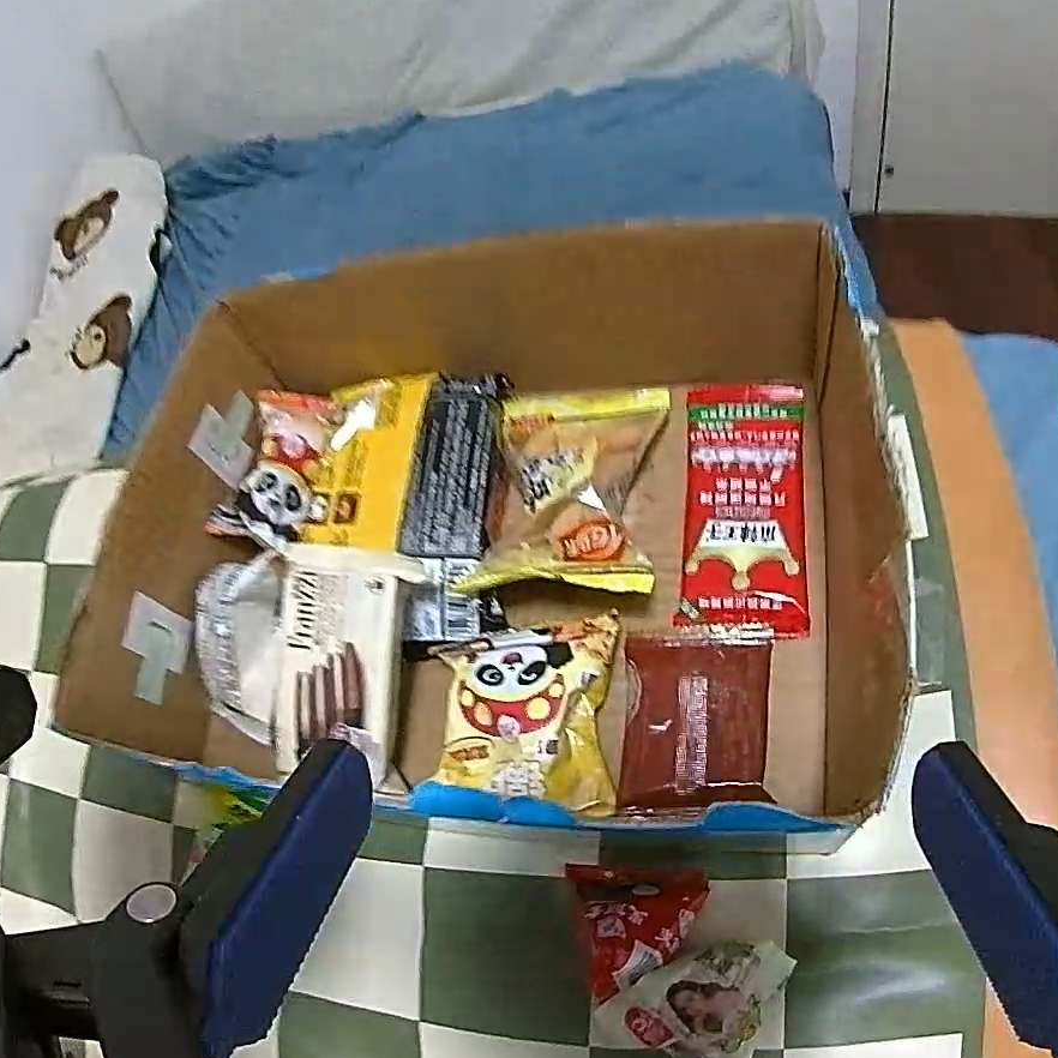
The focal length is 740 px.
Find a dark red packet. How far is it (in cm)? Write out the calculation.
Pixel: (701, 696)
Opposite edges: (626, 723), (767, 723)
Apparent span = 767 - 626 = 141 px
Physical span ≈ 5.9 cm
Depth = focal length * physical span / apparent span = 740 * 5.9 / 141 = 31.0 cm
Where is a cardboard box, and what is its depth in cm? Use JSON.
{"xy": [674, 306], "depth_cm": 34.4}
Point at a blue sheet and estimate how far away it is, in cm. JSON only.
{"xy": [734, 138], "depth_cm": 113.4}
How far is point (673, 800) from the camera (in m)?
0.28
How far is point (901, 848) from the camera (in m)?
0.28
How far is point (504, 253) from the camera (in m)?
0.32
